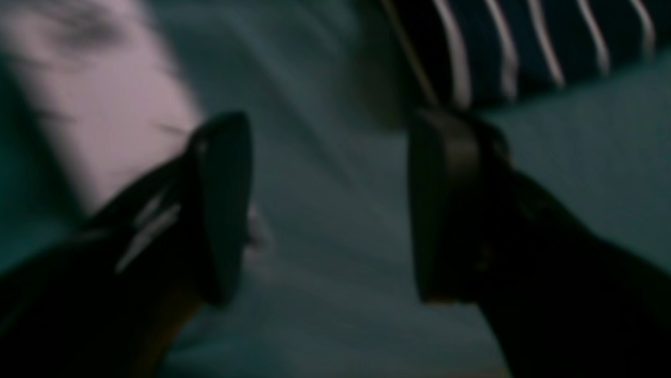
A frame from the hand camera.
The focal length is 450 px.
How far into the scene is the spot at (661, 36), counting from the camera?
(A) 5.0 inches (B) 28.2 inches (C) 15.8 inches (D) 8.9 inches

(D)

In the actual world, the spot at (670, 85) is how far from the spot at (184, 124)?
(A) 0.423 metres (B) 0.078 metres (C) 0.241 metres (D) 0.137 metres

(C)

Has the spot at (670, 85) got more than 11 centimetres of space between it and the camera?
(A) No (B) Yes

(B)

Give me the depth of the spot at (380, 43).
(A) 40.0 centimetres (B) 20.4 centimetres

(B)

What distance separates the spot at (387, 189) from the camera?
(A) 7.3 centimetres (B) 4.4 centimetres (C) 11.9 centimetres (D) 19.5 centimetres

(D)

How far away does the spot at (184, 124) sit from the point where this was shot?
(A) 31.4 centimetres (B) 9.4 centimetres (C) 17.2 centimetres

(C)

